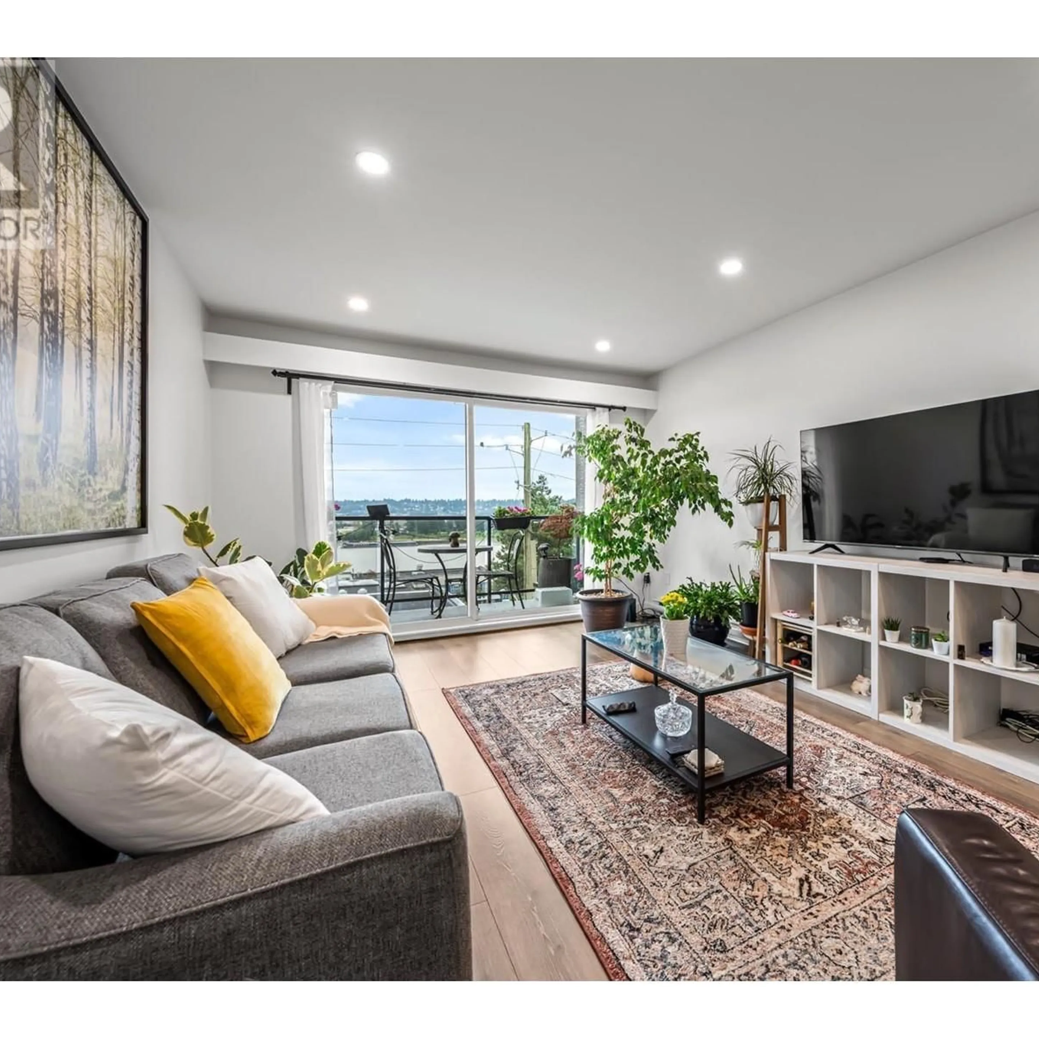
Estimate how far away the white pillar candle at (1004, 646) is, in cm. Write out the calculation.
Endpoints: (1004, 617), (1003, 668)
Physical size: about 20.9 cm
Apparent size = sqrt((1004 - 1003)^2 + (668 - 617)^2) = 51 px
Focal length: about 510 px
Distance from the camera = focal length * physical size / apparent size = 510 * 20.9 / 51 = 209.0 cm
